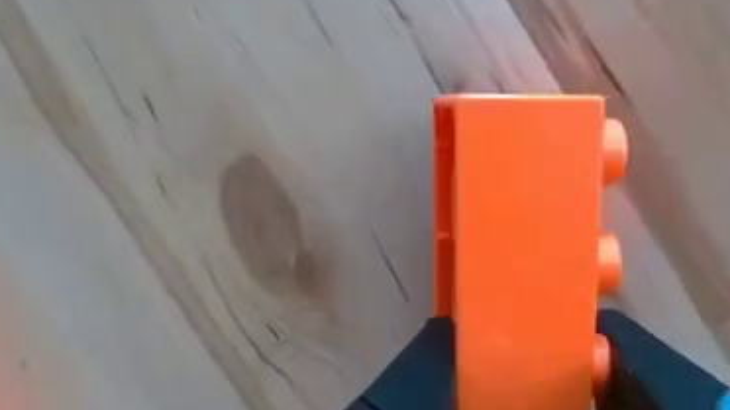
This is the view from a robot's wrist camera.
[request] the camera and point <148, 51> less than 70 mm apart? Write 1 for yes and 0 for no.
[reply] 0
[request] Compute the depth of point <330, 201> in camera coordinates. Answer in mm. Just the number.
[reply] 127
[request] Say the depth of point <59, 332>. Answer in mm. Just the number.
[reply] 163
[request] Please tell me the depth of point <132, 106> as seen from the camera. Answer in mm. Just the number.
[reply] 143
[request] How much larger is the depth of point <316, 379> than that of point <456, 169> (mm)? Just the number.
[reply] 46
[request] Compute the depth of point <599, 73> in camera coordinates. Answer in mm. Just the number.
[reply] 102
